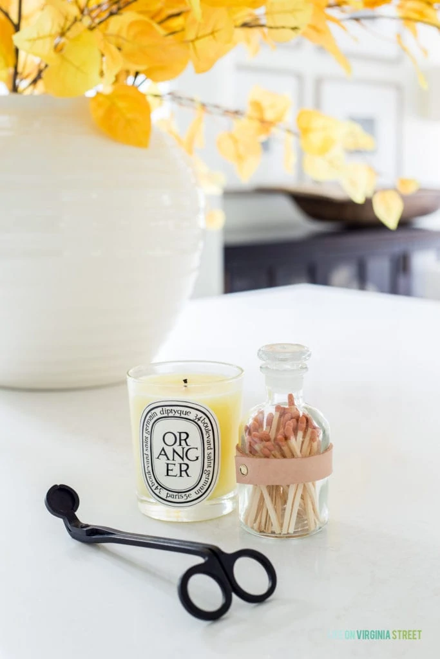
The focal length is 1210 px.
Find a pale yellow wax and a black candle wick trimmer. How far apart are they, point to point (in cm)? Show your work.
Pale yellow wax: pixel (202, 395), depth ≈ 70.7 cm
Black candle wick trimmer: pixel (207, 552), depth ≈ 60.4 cm
Gap in the image plane ≈ 7.3 cm
Depth gap = 70.7 − 60.4 = 10.3 cm
Straight-line distance = √(gap in the image plane² + depth gap²) = √(7.3² + 10.3²) = 12.6 cm
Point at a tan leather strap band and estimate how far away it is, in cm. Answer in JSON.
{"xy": [282, 468], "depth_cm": 67.3}
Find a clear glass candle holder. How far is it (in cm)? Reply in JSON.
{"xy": [185, 437], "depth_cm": 69.7}
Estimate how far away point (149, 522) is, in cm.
71.6
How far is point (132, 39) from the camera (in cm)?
84.1
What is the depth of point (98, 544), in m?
0.683
